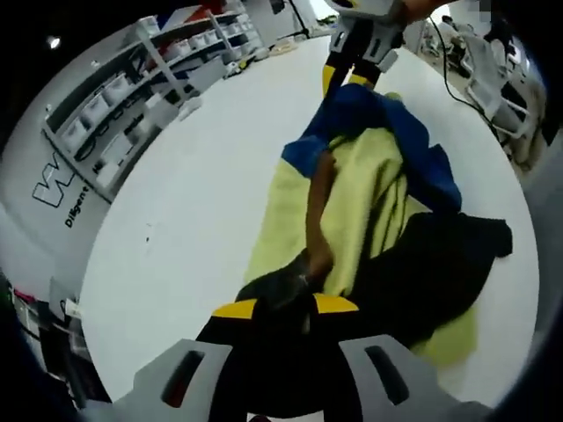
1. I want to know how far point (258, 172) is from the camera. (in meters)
0.250 meters
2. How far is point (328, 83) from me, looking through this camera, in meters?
0.187 meters
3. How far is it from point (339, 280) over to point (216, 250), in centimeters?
14.6 centimeters
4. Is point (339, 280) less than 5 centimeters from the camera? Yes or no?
no
